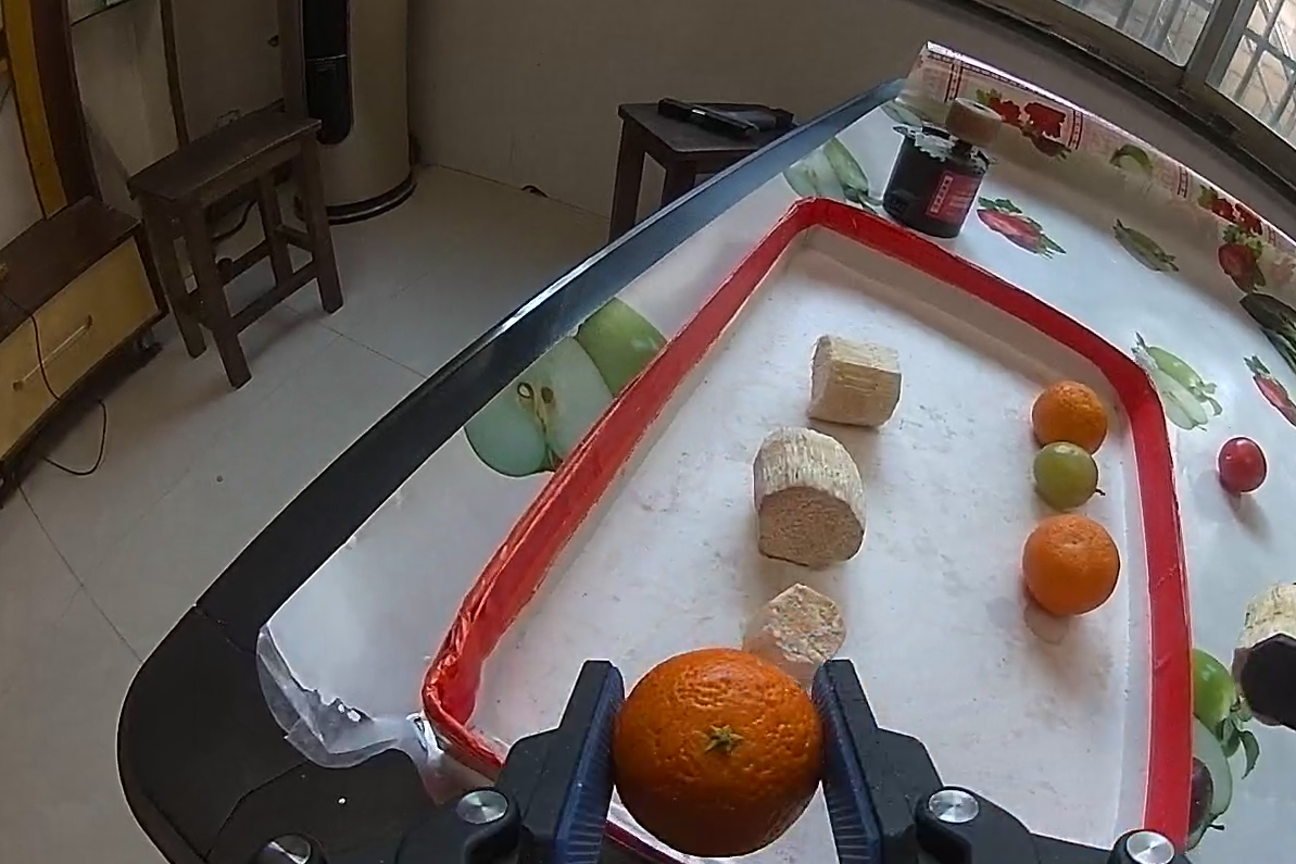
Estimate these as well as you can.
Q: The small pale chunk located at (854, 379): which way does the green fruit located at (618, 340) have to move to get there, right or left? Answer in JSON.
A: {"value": "right"}
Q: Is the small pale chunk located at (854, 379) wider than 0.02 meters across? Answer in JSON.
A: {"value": true}
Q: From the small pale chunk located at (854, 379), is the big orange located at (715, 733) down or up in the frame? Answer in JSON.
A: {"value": "down"}
